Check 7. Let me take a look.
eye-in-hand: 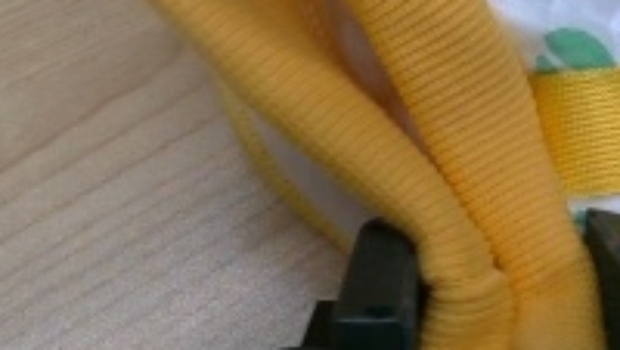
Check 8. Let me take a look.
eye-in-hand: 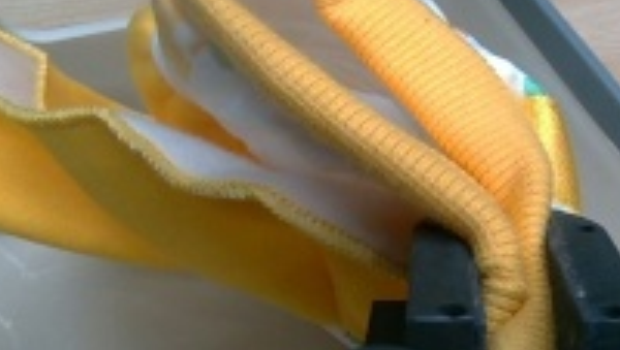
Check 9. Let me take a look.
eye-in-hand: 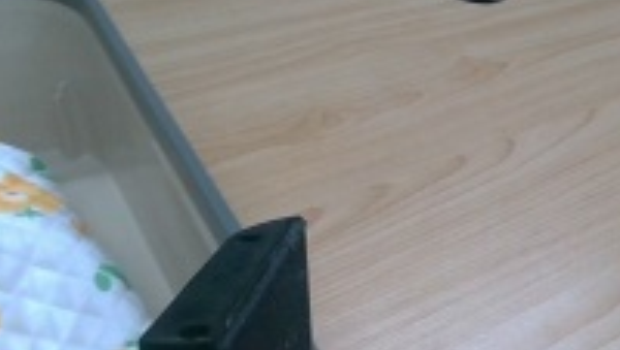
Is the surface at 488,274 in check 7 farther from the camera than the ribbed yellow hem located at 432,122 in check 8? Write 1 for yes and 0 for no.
0
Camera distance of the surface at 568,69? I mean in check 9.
41.1 cm
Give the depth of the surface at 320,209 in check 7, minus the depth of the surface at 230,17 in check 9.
-32.8 cm
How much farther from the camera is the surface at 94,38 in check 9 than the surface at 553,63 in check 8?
8.5 cm
